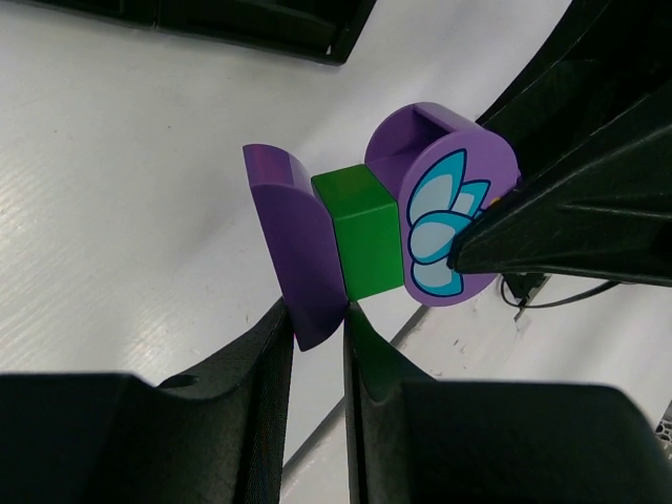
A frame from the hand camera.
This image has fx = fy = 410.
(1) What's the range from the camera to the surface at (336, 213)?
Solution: ~11.6 cm
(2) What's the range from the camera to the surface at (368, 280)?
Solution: ~12.6 cm
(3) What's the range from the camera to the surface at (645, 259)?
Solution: ~12.8 cm
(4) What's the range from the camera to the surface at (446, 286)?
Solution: ~13.4 cm
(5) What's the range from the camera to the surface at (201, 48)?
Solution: ~25.8 cm
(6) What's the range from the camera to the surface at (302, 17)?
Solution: ~24.6 cm
